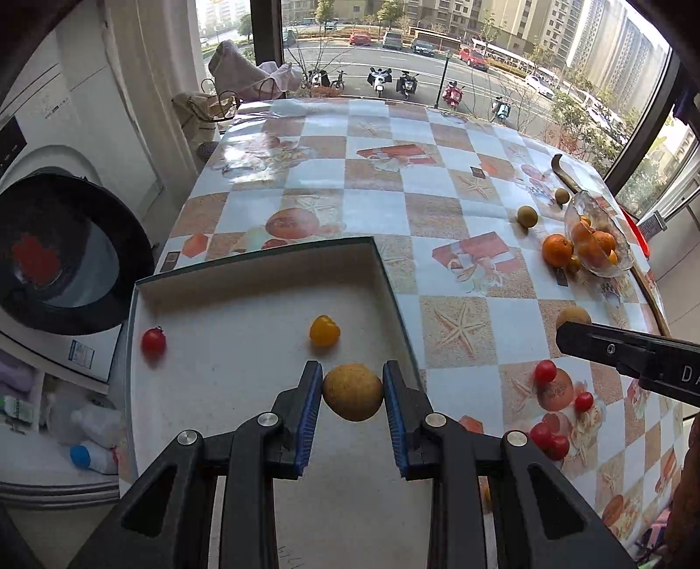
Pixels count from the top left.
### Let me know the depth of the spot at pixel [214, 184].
about 28.0 cm

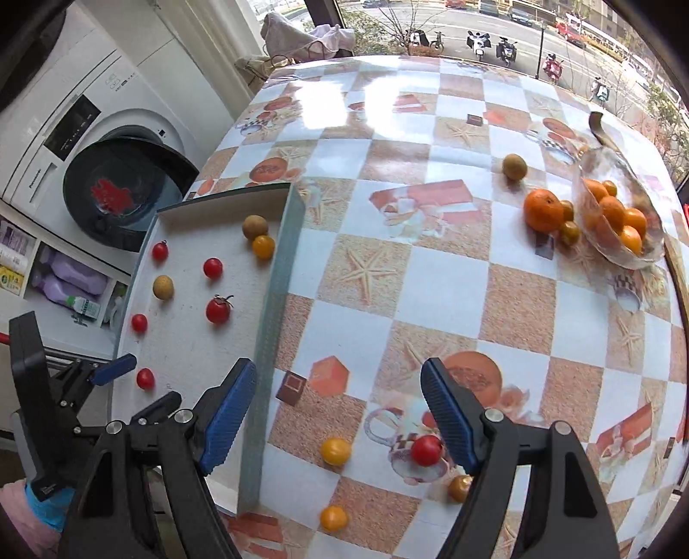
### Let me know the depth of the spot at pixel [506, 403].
about 15.1 cm

